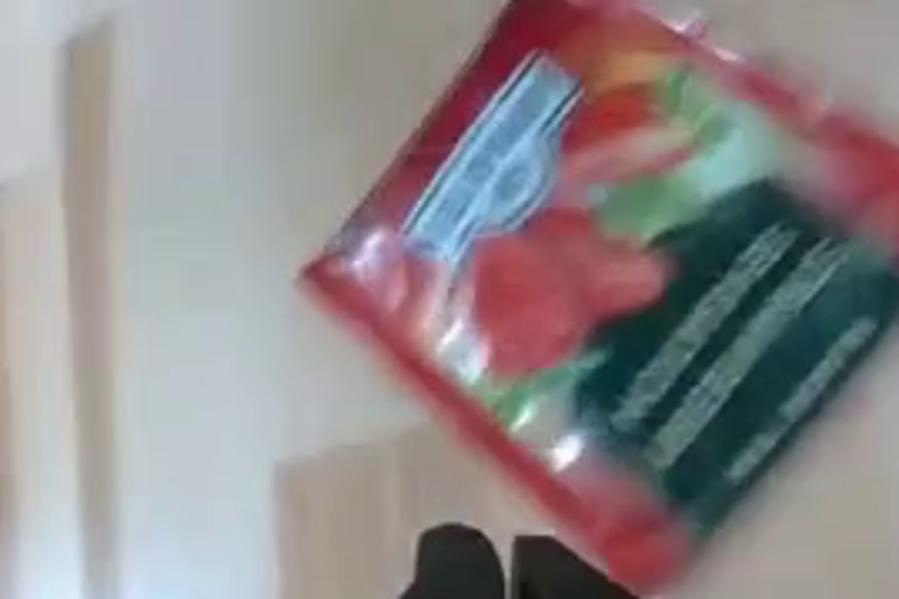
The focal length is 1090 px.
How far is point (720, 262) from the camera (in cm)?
14.4
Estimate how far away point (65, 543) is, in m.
0.197
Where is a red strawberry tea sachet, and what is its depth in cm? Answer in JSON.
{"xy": [643, 266], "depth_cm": 14.9}
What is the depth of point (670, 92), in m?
0.153
